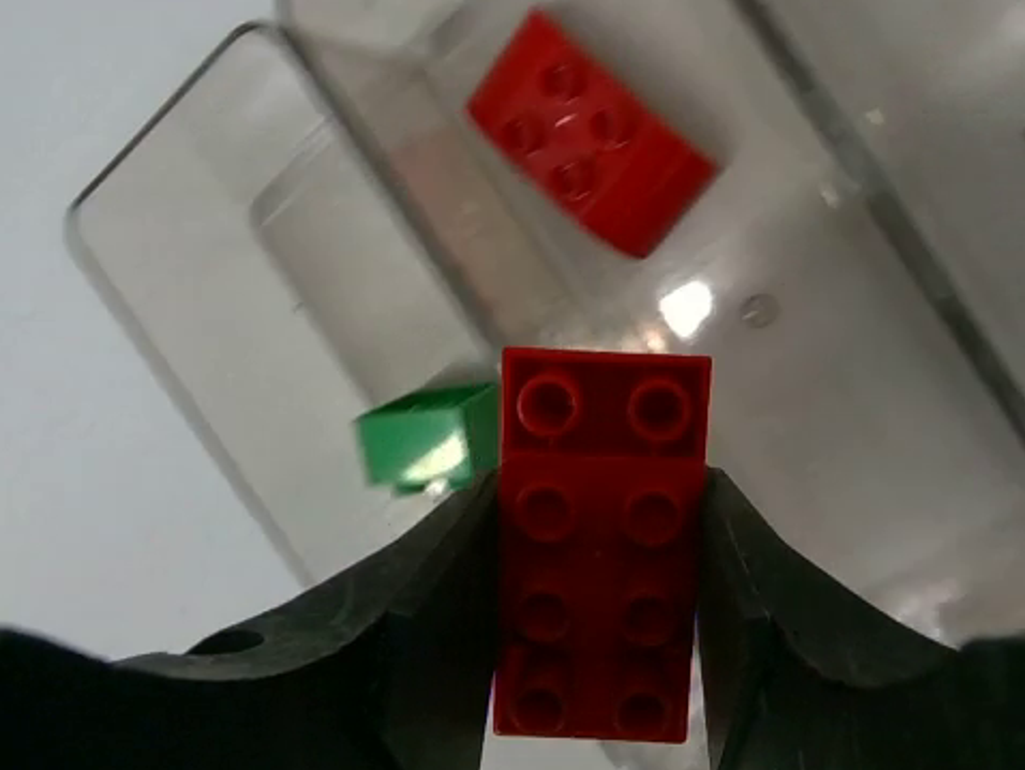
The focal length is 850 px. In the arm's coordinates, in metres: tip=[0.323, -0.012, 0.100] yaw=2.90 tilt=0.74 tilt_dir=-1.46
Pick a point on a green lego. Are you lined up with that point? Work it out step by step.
Green lego: at (429, 436)
Where the gripper would land if lowered straight down: (599, 490)
Error right in the image: about -0.063 m
Error up in the image: about -0.007 m, after correcting for the viewing angle (in raw pixels, the point is above the landing spot)
Image right, in the arm's axes = (cos(yaw), sin(yaw)) = (cos(2.90), sin(2.90)) = (-0.971, 0.239)
Image up, in the arm's axes = (-sin(yaw), cos(yaw)) = (-0.239, -0.971)
Move = error right * image right + error up * image up = -0.063 * (-0.971, 0.239) + (-0.007) * (-0.239, -0.971) = (0.063, -0.008) m
Goal = tip + move = (0.323, -0.012) + (0.063, -0.008) = (0.386, -0.020) m
Distance to move = sqrt(0.063^2 + (-0.008)^2) = 0.064 m
Lined up (within 0.02 m)? 0.064 >= 0.02, so no
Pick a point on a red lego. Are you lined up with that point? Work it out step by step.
Red lego: at (554, 110)
Where the gripper would land if lowered straight down: (599, 490)
Error right in the image: about -0.033 m
Error up in the image: about 0.073 m
Image right, in the arm's axes = (cos(yaw), sin(yaw)) = (cos(2.90), sin(2.90)) = (-0.971, 0.239)
Image up, in the arm's axes = (-sin(yaw), cos(yaw)) = (-0.239, -0.971)
Move = error right * image right + error up * image up = -0.033 * (-0.971, 0.239) + 0.073 * (-0.239, -0.971) = (0.015, -0.079) m
Goal = tip + move = (0.323, -0.012) + (0.015, -0.079) = (0.338, -0.091) m
Distance to move = sqrt(0.015^2 + (-0.079)^2) = 0.080 m
Lined up (within 0.02 m)? 0.080 >= 0.02, so no
